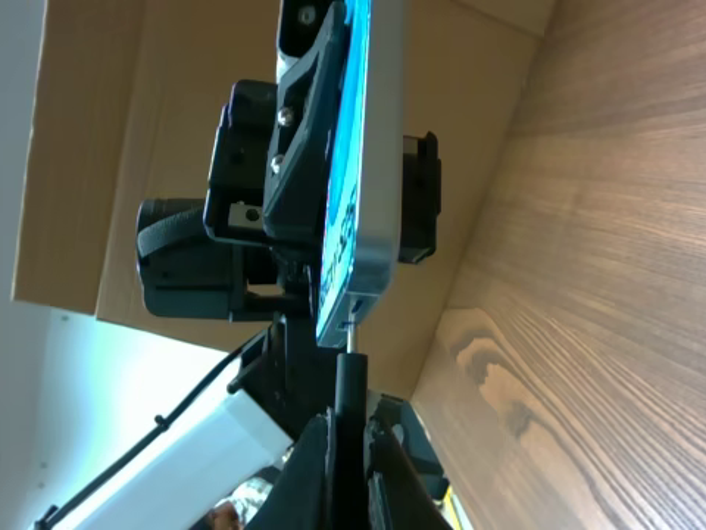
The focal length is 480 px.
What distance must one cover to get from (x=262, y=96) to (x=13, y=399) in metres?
2.97

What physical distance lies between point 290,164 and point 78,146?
77.8 centimetres

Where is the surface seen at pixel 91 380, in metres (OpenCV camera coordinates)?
(-1.376, 0.609, 2.494)

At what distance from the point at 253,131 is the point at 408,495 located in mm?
174

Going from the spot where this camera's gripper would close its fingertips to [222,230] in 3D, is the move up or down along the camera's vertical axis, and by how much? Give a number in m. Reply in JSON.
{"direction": "up", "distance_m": 0.050}

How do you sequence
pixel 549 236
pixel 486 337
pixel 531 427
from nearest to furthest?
pixel 531 427 → pixel 549 236 → pixel 486 337

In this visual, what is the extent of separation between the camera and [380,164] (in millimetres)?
78

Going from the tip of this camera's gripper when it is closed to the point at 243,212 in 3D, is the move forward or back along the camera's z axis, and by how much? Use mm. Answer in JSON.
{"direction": "forward", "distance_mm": 110}

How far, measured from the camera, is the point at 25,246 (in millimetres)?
821

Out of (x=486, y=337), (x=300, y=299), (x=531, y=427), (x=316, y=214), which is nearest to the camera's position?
(x=316, y=214)

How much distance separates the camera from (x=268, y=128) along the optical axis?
0.20 meters

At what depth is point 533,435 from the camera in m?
0.55

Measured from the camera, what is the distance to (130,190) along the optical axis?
81.2 cm

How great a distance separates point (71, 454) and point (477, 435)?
2685 millimetres

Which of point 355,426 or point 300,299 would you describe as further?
point 300,299

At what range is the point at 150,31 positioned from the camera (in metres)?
0.76

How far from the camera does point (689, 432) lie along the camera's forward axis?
37.2 cm

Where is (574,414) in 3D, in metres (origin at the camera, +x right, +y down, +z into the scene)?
(0.231, 0.156, 0.497)

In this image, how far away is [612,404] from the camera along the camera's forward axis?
1.481 ft

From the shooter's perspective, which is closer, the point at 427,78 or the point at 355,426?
the point at 355,426

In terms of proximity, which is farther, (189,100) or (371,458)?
(189,100)

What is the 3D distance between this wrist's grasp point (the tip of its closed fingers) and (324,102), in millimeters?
99

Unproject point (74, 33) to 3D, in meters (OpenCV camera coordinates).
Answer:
(-0.441, -0.367, 0.745)

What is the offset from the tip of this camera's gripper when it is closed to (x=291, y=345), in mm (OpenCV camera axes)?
(-34, 11, 178)

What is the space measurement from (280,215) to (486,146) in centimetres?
71.2

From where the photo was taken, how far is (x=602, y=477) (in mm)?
441

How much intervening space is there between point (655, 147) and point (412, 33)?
0.43m
